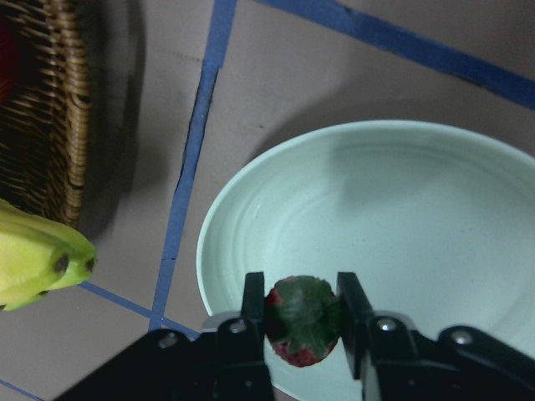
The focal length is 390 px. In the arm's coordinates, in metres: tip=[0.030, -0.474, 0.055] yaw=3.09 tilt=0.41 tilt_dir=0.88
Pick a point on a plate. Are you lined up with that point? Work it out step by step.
Plate: at (419, 206)
Where the gripper would land: (302, 294)
Error right in the picture ≈ 0.044 m
Error up in the picture ≈ 0.018 m
Picture right, in the arm's axes = (cos(yaw), sin(yaw)) = (cos(3.09), sin(3.09)) = (-0.999, 0.052)
Picture up, in the arm's axes = (-sin(yaw), cos(yaw)) = (-0.052, -0.999)
Move = error right × picture right + error up × picture up = 0.044 × (-0.999, 0.052) + 0.018 × (-0.052, -0.999) = (-0.045, -0.016) m
Goal = tip + move = (0.030, -0.474) + (-0.045, -0.016) = (-0.015, -0.490) m
Length of the move = √((-0.045)² + (-0.016)²) = 0.048 m
Lined up (within 0.02 m)? 0.048 ≥ 0.02, so no
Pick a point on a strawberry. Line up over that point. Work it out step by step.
Strawberry: at (302, 307)
Where the gripper would land: (302, 294)
Error right in the picture ≈ 0.005 m
Error up in the picture ≈ 0.017 m, after correcting for the viewing angle (in raw pixels, the point is below the landing spot)
Picture right, in the arm's axes = (cos(yaw), sin(yaw)) = (cos(3.09), sin(3.09)) = (-0.999, 0.052)
Picture up, in the arm's axes = (-sin(yaw), cos(yaw)) = (-0.052, -0.999)
Move = error right × picture right + error up × picture up = 0.005 × (-0.999, 0.052) + 0.017 × (-0.052, -0.999) = (-0.006, -0.017) m
Goal = tip + move = (0.030, -0.474) + (-0.006, -0.017) = (0.024, -0.491) m
Length of the move = √((-0.006)² + (-0.017)²) = 0.018 m
Lined up to begin with (within 0.02 m)? 0.018 < 0.02, so yes
